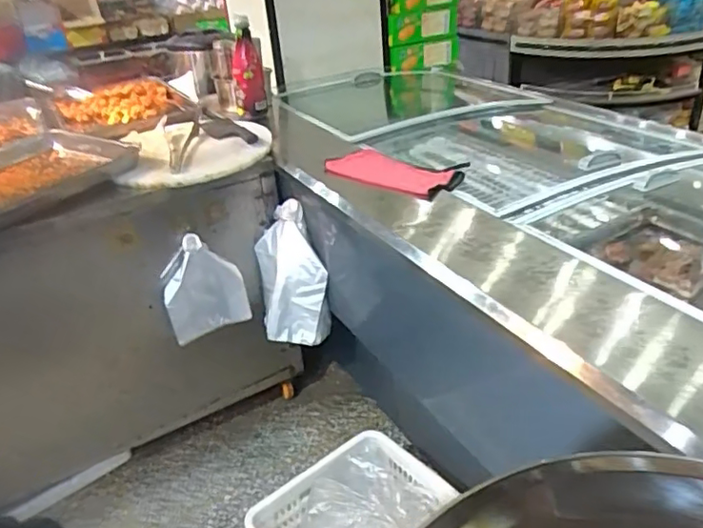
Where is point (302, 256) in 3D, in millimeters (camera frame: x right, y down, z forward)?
(-121, -18, 1473)

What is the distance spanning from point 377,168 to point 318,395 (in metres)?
0.876

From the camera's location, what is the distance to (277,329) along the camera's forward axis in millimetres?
1516

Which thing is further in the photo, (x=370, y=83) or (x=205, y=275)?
(x=370, y=83)

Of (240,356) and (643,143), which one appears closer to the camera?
(240,356)

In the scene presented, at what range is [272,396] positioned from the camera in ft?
6.367

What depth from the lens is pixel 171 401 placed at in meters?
1.562

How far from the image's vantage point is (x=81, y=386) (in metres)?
1.500

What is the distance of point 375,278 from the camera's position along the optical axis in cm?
147.8

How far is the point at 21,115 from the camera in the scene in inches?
80.79

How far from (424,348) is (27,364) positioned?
38.32 inches

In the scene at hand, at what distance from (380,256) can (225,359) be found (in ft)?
1.721

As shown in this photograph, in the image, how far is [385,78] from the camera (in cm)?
228.4

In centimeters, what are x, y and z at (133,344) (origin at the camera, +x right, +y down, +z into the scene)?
(-54.5, 20.2, 150.0)

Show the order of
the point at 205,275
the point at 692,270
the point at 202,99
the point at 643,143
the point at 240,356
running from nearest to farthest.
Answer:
the point at 692,270 < the point at 205,275 < the point at 240,356 < the point at 643,143 < the point at 202,99

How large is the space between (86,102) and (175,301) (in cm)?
100.7

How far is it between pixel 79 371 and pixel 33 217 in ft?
1.290

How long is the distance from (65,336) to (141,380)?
8.37 inches

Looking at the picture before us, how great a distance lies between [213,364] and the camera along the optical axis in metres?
1.586

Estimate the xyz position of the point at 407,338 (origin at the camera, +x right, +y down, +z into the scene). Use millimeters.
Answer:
(142, 191, 1529)

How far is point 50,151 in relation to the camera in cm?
159.2

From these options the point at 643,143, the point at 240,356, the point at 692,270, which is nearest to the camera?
the point at 692,270

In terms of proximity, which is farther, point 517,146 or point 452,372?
point 517,146
